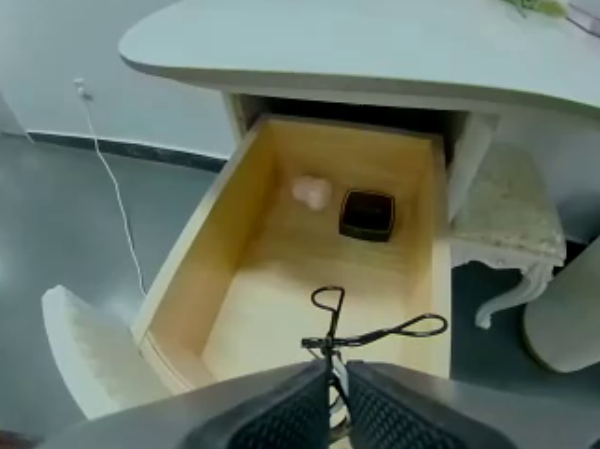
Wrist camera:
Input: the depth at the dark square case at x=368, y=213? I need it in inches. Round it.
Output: Approximately 13 in.
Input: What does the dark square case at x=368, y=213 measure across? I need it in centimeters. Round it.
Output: Approximately 6 cm.
